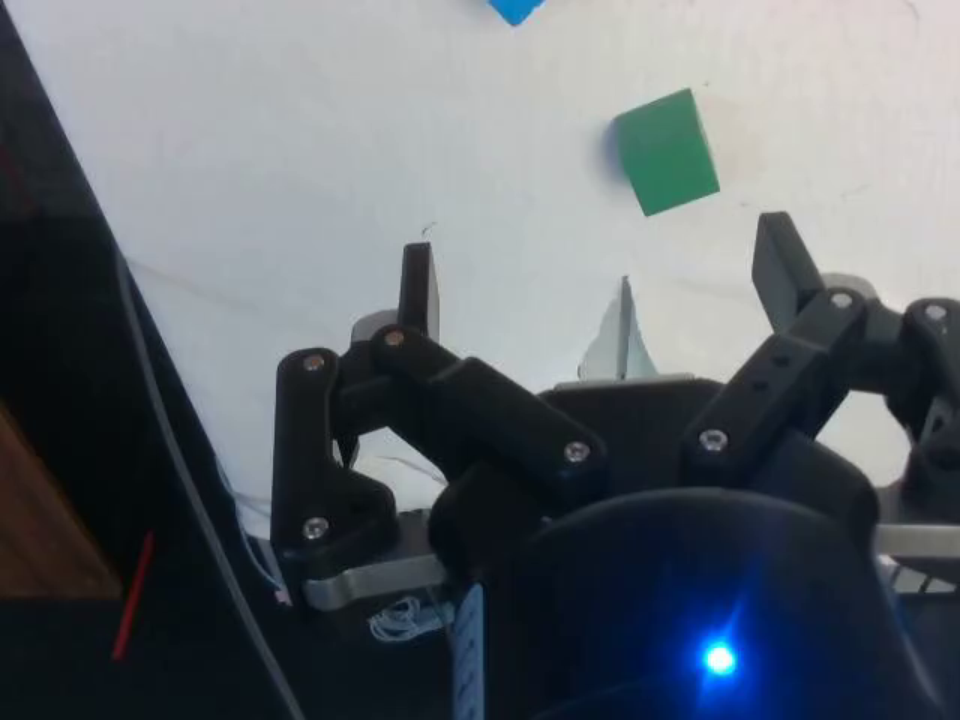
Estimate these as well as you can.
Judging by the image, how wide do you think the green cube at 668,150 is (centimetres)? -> 5.1 centimetres
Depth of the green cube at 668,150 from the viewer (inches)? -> 22.2 inches
